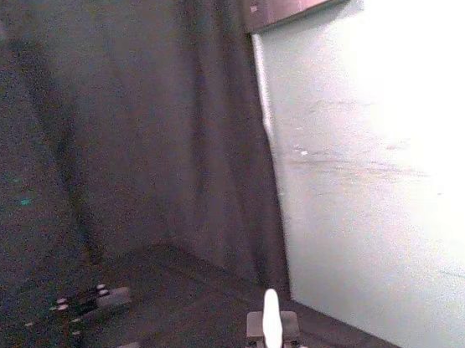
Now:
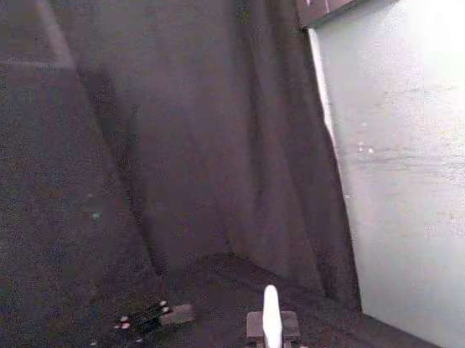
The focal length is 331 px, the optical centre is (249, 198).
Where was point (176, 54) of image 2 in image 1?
[121, 44]
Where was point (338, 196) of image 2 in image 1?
[274, 193]
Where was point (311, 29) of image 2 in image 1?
[255, 36]
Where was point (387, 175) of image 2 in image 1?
[317, 175]
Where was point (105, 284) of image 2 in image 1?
[36, 273]
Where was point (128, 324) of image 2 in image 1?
[66, 306]
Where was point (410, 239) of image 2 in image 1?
[334, 234]
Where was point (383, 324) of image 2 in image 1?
[303, 308]
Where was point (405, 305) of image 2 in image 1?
[328, 293]
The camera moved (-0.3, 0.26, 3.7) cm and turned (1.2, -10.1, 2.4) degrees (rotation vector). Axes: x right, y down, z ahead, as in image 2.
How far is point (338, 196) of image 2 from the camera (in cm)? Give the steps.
In image 1: (274, 193)
Lens distortion: small
With the camera's turn undone = (274, 193) rotated by (-1.2, 10.1, -2.4) degrees = (334, 198)
Shift in x = 334 - 338 = -4 px, too small to triangulate
Depth by eye: about 80.1 cm
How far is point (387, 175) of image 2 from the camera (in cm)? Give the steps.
In image 1: (317, 175)
Lens distortion: small
With the camera's turn undone = (317, 175) rotated by (-1.2, 10.1, -2.4) degrees = (380, 177)
Shift in x = 380 - 387 = -7 px, too small to triangulate
Depth by eye: about 70.0 cm
